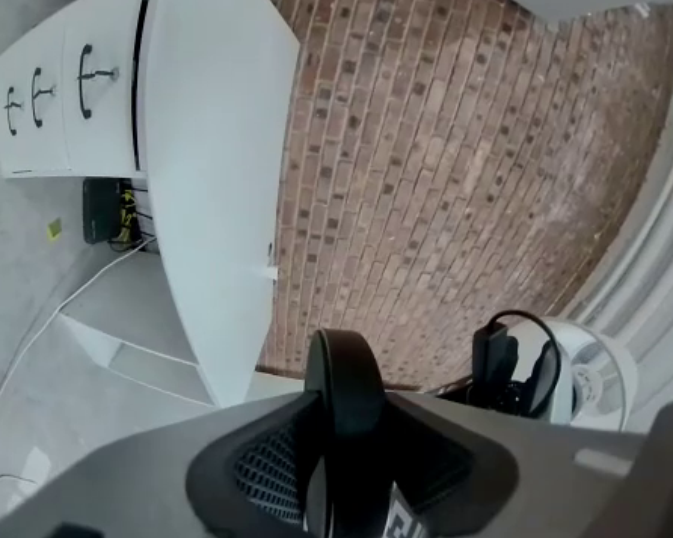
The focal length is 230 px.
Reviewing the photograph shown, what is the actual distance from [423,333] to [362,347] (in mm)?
1283

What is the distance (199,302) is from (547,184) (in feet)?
4.15

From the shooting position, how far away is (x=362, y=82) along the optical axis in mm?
617

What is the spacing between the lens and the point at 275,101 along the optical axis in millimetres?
548

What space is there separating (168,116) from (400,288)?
3.370 feet

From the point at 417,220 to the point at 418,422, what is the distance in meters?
0.89

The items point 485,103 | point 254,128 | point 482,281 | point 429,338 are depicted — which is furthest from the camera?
point 429,338

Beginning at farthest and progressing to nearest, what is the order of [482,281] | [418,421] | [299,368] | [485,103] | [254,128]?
[299,368] > [482,281] > [485,103] > [254,128] > [418,421]

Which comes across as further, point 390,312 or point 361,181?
point 390,312

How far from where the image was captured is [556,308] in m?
1.07

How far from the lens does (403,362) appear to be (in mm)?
1406

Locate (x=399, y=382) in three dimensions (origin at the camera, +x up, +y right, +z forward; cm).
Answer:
(-85.5, 46.6, 155.6)

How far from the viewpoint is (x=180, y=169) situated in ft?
0.88

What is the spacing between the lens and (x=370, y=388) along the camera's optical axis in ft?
0.29

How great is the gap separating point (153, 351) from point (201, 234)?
47.3 centimetres

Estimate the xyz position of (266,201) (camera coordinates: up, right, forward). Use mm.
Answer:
(223, -230, 722)

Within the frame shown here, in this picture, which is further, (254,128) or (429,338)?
(429,338)

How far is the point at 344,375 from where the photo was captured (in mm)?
89

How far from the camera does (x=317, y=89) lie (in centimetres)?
63.9

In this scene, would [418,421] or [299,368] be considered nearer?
[418,421]

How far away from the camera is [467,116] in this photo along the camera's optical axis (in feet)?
2.08

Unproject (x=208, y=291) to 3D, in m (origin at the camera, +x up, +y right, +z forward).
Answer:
(-0.046, -0.270, 0.451)

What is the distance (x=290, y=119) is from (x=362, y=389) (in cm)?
84.2
